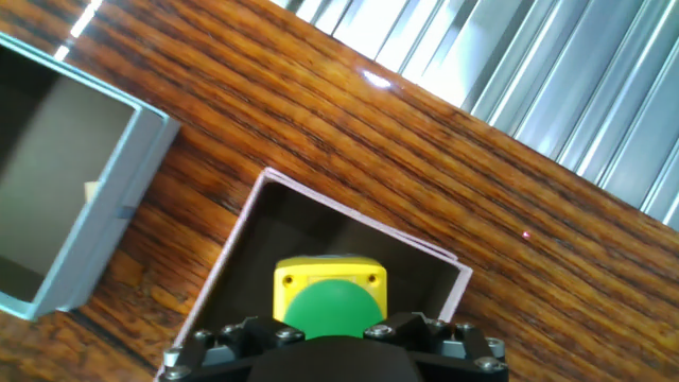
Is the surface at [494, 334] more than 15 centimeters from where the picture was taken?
Yes.
